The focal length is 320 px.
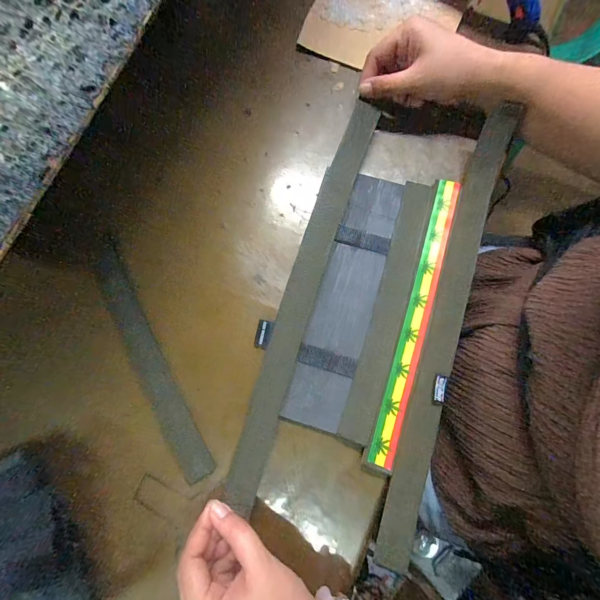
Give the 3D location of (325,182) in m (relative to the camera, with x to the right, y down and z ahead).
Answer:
(0.026, -0.119, 0.324)

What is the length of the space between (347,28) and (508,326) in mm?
362

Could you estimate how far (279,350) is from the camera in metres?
0.29

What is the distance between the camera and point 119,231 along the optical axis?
0.29 metres

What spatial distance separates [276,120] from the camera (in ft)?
1.12

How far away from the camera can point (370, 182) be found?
32.2cm

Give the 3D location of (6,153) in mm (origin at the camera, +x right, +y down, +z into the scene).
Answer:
(-157, -78, 172)

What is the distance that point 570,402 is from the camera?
219 millimetres

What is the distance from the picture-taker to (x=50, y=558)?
254 millimetres

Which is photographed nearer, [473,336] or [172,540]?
[172,540]

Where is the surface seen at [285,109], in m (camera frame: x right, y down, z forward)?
(-0.015, -0.204, 0.345)

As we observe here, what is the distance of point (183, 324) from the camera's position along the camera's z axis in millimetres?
305

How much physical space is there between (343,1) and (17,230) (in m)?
0.41

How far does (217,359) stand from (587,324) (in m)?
0.29

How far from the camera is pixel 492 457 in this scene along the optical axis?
0.30 metres

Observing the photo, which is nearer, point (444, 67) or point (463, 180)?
point (444, 67)

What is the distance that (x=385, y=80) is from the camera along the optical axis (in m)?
0.30

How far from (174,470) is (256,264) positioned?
0.20 metres

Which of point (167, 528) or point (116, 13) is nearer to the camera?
point (116, 13)

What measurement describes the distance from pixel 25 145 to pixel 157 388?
0.670 ft

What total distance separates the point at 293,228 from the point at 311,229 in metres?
0.02
